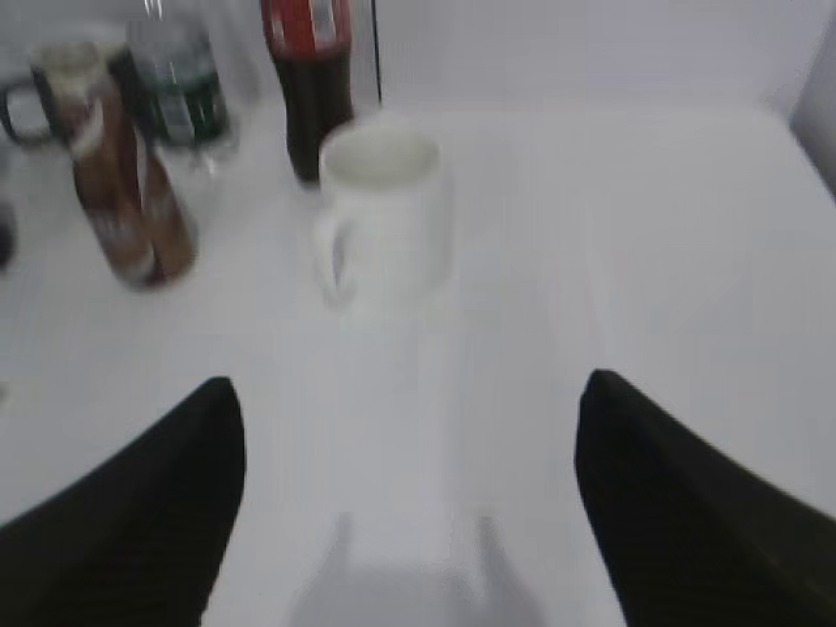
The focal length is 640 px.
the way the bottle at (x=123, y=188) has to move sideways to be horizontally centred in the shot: right.
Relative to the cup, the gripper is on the right.
